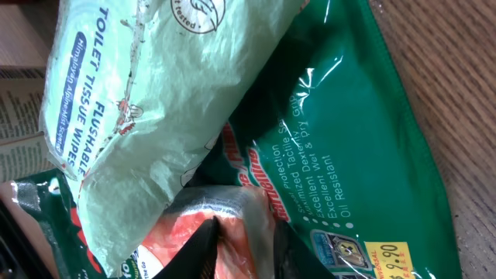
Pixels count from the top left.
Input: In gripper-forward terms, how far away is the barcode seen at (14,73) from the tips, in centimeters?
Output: 6.7 cm more.
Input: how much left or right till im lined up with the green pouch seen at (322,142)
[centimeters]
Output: Roughly 2.5 cm to the right for the green pouch seen at (322,142).
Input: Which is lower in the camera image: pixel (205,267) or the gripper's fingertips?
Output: Pixel (205,267) is lower in the camera image.
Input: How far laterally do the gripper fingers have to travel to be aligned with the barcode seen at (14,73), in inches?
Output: Looks like 5.0 in to the left.
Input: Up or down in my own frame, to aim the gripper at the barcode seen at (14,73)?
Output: For pointing at the barcode seen at (14,73), the required vertical shift in the gripper's own frame is up.
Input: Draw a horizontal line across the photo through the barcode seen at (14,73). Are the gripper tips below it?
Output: Yes.
